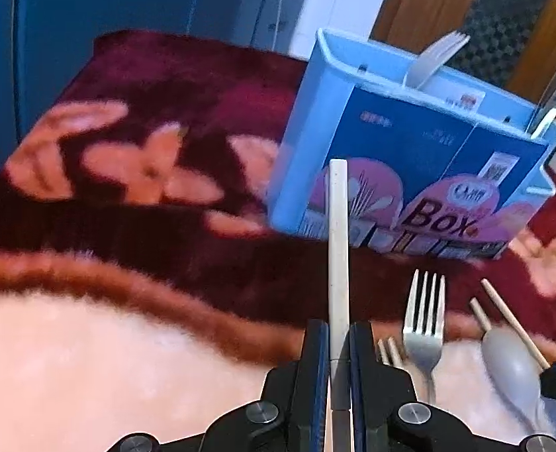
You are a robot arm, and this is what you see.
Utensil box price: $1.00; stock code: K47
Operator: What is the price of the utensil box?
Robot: $1.00
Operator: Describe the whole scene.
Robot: A fuzzy blanket in dark red, orange and cream covers the surface, and a blue box with a printed front stands on it with a fork sticking out of the top. A fork, a spoon and some thin sticks lie in front of the box. At the bottom, a black gripper is holding a pale stick upright in the view.
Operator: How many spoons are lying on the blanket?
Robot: One spoon.
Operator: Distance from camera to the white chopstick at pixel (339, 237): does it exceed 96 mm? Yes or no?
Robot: yes
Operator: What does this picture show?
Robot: A black gripper holds a pale stick over a fuzzy patterned blanket, with a blue utensil box, a fork and a spoon nearby.
